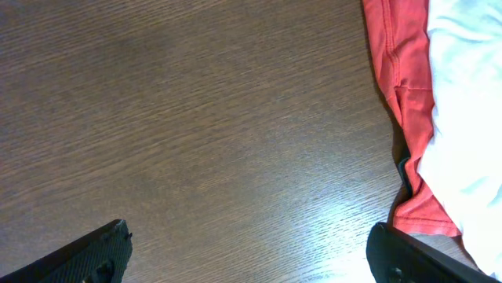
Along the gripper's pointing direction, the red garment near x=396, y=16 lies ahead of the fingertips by 17.8 centimeters.
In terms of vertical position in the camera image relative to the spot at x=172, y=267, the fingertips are further up.
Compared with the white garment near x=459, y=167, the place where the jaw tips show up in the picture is lower.
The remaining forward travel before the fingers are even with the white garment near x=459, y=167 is 13.1 centimeters.
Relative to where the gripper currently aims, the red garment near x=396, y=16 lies 13.0 centimeters right and 7.8 centimeters up.
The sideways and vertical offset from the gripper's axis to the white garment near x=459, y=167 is 19.3 centimeters right and 4.8 centimeters down.
